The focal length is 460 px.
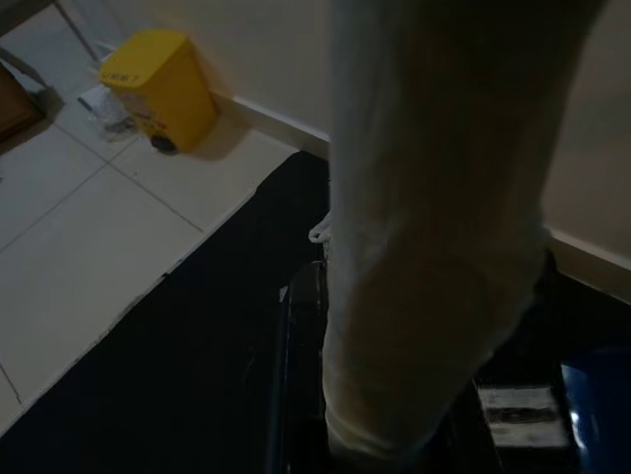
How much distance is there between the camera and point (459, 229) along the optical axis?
5.1cm

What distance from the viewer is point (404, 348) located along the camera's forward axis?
0.197 ft

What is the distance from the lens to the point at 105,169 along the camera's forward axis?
52.27 inches

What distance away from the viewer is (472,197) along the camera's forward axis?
50mm

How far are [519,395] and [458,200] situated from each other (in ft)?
2.683

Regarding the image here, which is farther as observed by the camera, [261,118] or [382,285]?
[261,118]

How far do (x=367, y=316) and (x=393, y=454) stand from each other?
0.89 inches

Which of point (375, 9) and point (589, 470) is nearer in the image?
point (375, 9)

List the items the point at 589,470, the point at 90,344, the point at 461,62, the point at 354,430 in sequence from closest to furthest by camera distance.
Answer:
the point at 461,62 → the point at 354,430 → the point at 589,470 → the point at 90,344

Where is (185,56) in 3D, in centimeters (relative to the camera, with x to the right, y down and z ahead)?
(-33.5, -46.6, 117.2)

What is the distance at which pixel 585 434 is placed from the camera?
0.692 metres

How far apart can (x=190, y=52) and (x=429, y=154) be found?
4.166 ft

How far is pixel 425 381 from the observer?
0.063m

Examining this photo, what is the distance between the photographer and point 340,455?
0.066 metres

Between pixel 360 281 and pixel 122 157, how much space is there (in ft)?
4.666

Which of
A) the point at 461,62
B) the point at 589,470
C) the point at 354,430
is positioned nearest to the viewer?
the point at 461,62

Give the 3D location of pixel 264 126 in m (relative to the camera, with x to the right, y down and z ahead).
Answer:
(-0.136, -0.296, 1.228)

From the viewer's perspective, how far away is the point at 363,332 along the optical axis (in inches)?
2.39

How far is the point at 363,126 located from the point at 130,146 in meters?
1.442

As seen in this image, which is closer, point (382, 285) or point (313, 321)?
point (382, 285)

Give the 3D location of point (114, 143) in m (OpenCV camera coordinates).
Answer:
(-0.609, -0.284, 1.386)

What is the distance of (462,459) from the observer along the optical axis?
6.6 cm

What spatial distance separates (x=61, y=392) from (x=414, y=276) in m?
1.087
